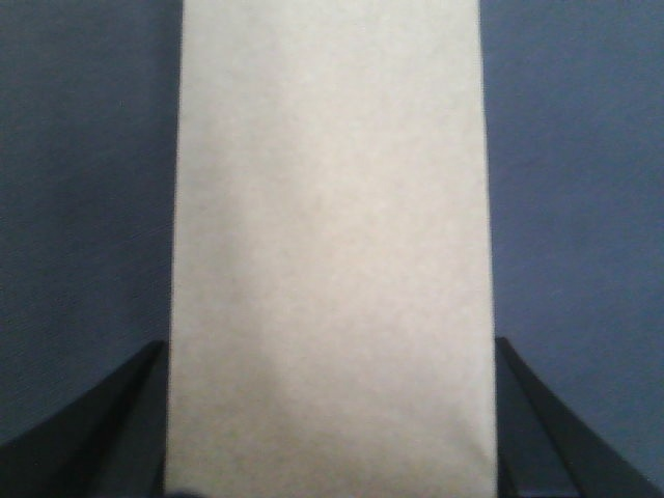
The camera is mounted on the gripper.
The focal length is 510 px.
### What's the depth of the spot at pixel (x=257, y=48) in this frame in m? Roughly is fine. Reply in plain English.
The camera is 0.09 meters from the spot at pixel (x=257, y=48).

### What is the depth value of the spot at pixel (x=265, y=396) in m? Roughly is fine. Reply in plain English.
The spot at pixel (x=265, y=396) sits about 0.08 meters away.

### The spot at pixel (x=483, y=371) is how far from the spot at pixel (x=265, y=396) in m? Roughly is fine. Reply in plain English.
Straight line: 0.04 meters.

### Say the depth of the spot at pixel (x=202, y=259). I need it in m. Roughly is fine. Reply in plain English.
0.09 meters, roughly.

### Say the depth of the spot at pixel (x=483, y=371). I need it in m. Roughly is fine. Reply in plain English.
Its depth is about 0.08 meters.

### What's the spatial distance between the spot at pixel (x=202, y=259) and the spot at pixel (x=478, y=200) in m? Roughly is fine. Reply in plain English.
The distance is about 0.05 meters.

